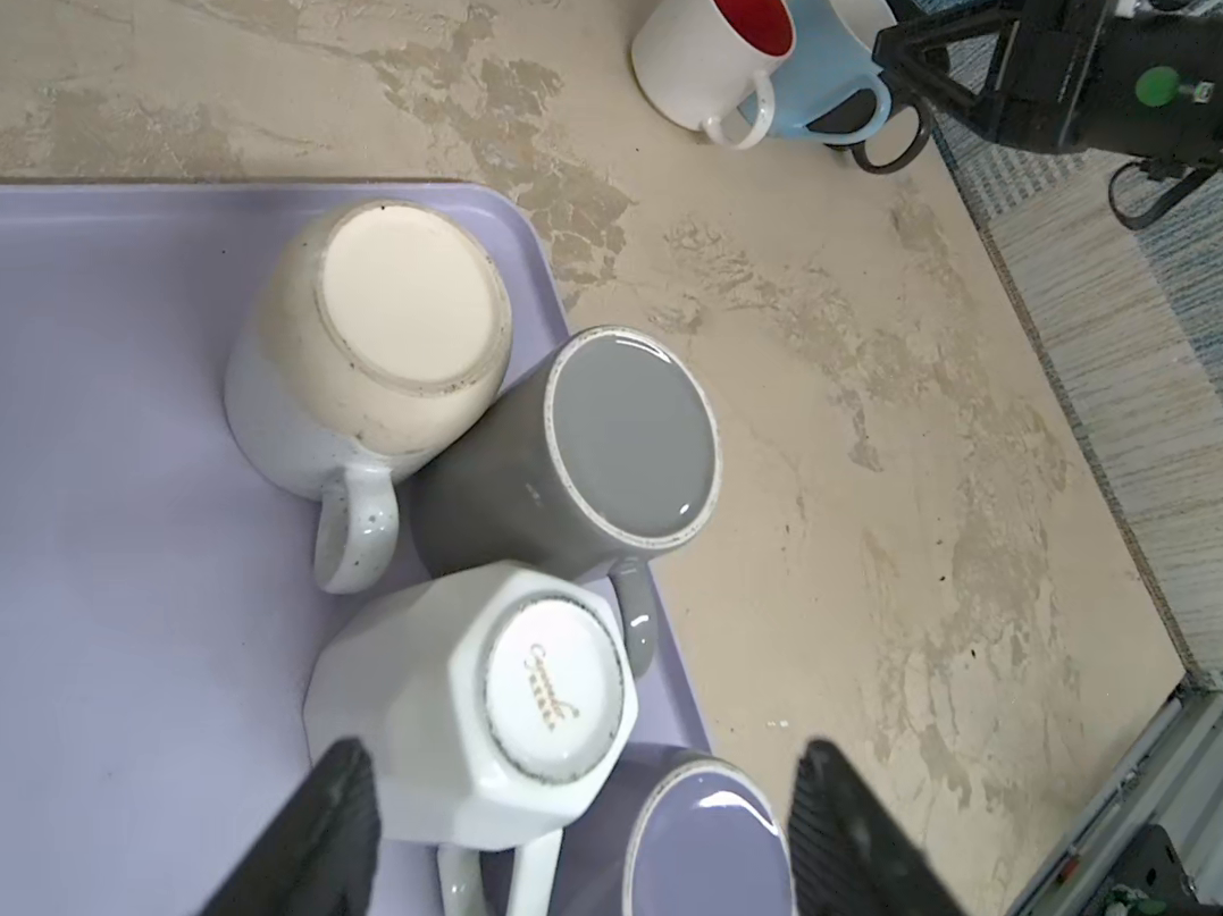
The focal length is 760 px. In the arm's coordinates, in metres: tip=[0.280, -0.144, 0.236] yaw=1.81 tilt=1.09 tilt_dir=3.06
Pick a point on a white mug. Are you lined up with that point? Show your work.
White mug: pixel (367, 368)
Going straight down, the gripper lands at: (240, 822)
Gap right in the picture: about -0.005 m (measured in the arm's xy plane; from this camera angle, the point appears right of the landing spot)
Gap up in the picture: about 0.113 m
Picture right, in the arm's axes = (cos(yaw), sin(yaw)) = (cos(1.81), sin(1.81)) = (-0.237, 0.972)
Picture up, in the arm's axes = (-sin(yaw), cos(yaw)) = (-0.972, -0.237)
Move = gap right * picture right + gap up * picture up = -0.005 * (-0.237, 0.972) + 0.113 * (-0.972, -0.237) = (-0.109, -0.032) m
New position = tip + move = (0.280, -0.144) + (-0.109, -0.032) = (0.171, -0.176) m
Distance to move = sqrt((-0.109)^2 + (-0.032)^2) = 0.114 m
Lined up (within 0.02 m)? 0.114 >= 0.02, so no
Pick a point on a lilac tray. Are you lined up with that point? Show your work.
Lilac tray: pixel (117, 619)
Going straight down, the gripper lands at: (240, 822)
Gap right in the picture: about -0.051 m
Gap up in the picture: about 0.056 m
Picture right, in the arm's axes = (cos(yaw), sin(yaw)) = (cos(1.81), sin(1.81)) = (-0.237, 0.972)
Picture up, in the arm's axes = (-sin(yaw), cos(yaw)) = (-0.972, -0.237)
Move = gap right * picture right + gap up * picture up = -0.051 * (-0.237, 0.972) + 0.056 * (-0.972, -0.237) = (-0.042, -0.063) m
New position = tip + move = (0.280, -0.144) + (-0.042, -0.063) = (0.238, -0.207) m
Distance to move = sqrt((-0.042)^2 + (-0.063)^2) = 0.076 m
Lined up (within 0.02 m)? 0.076 >= 0.02, so no
